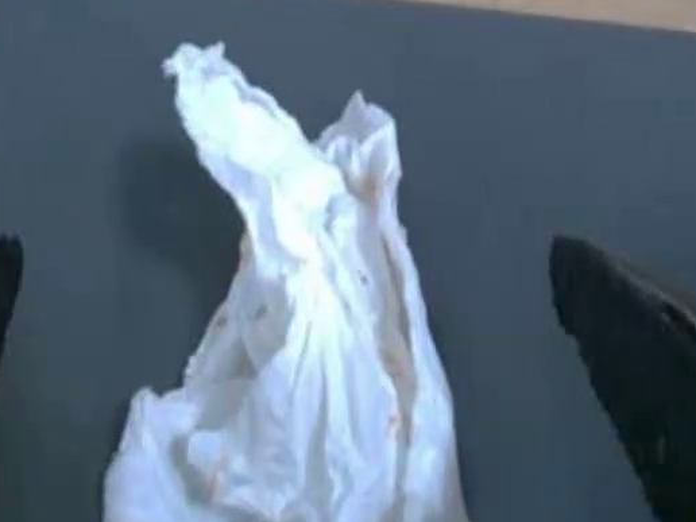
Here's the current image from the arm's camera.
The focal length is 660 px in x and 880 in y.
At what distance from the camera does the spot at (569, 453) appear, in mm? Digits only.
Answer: 178
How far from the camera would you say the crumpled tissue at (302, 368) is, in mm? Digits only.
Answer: 130
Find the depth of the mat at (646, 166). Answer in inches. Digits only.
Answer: 8.5
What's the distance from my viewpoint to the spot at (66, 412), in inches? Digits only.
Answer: 5.8
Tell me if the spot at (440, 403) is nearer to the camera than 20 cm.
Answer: Yep
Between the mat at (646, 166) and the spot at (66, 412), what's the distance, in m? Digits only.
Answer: 0.178
